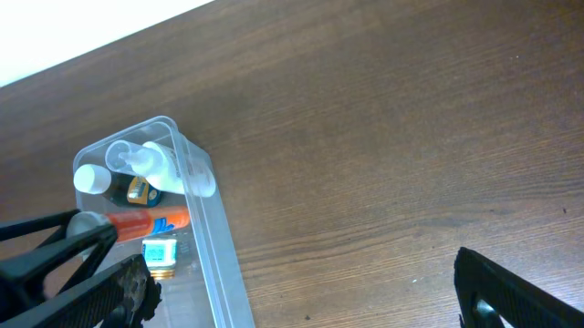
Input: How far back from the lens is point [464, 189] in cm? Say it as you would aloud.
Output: Thirty-three centimetres.
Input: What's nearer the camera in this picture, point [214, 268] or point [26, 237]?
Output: Point [214, 268].
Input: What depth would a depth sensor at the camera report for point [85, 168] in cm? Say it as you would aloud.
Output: Thirty-one centimetres.
